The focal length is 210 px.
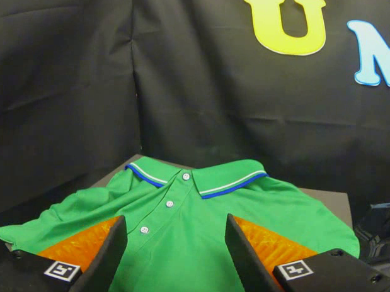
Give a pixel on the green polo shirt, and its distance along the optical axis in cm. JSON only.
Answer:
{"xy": [181, 230], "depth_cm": 19.2}

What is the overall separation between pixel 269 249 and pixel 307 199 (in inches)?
5.96

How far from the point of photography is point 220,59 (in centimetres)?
72.3

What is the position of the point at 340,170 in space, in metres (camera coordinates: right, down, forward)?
(0.609, 0.124, 0.700)

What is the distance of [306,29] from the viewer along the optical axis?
1.847 feet

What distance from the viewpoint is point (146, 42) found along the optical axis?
0.716 metres

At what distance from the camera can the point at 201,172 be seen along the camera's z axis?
10.60 inches

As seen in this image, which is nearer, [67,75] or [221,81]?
[67,75]

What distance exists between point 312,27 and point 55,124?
3.230ft

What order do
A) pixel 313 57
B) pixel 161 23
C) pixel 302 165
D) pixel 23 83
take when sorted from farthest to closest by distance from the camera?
pixel 302 165 → pixel 161 23 → pixel 313 57 → pixel 23 83

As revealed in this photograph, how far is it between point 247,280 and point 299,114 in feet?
2.460

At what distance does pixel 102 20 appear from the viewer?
56.4 cm

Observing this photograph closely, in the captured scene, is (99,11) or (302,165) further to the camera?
(302,165)

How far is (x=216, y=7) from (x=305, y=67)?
43.1cm

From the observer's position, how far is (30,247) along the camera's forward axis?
0.435 ft

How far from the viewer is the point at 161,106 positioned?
32.70 inches

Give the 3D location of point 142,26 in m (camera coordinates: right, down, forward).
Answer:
(-0.204, -0.560, 0.685)

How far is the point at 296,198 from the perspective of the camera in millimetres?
214
